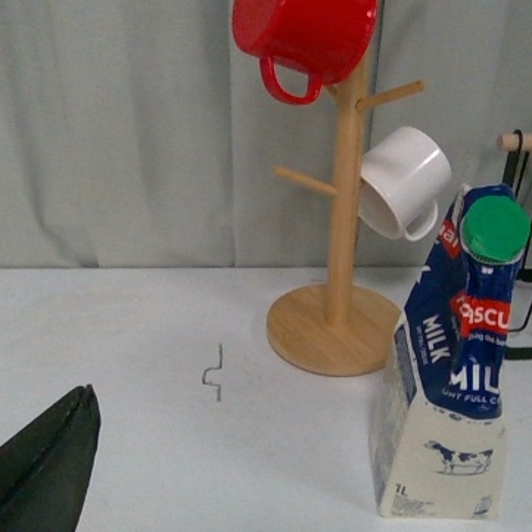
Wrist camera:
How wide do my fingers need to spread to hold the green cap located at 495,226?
3.0 centimetres
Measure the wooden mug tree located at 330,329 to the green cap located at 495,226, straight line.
25.8 centimetres
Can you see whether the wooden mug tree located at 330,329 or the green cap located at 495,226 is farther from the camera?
The wooden mug tree
